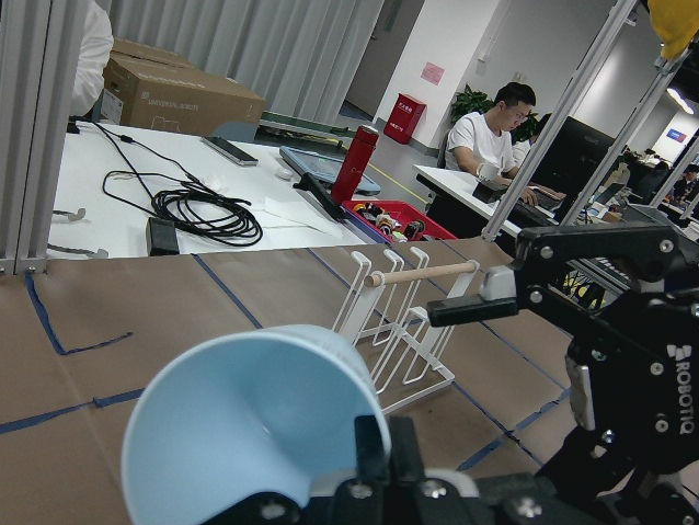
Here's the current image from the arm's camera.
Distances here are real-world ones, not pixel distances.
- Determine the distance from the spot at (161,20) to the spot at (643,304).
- 3921 millimetres
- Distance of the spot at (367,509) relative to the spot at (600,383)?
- 149 millimetres
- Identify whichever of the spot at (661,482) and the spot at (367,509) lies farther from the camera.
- the spot at (661,482)
